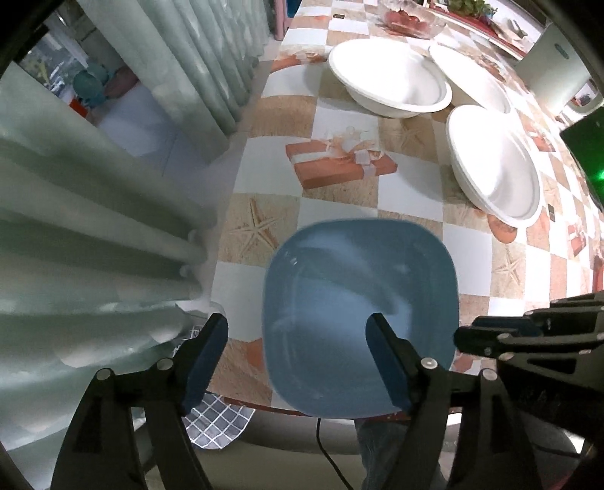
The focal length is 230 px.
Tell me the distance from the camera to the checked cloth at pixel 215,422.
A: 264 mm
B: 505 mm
B

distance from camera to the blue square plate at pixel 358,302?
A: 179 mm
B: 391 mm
A

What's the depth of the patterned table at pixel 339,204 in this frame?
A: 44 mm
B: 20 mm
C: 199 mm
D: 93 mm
C

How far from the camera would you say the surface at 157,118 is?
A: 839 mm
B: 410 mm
A

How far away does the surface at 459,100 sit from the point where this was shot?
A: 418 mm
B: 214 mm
B

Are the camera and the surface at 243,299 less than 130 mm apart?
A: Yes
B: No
B

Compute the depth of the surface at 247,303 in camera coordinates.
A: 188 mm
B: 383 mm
A

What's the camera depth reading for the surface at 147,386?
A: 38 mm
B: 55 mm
B

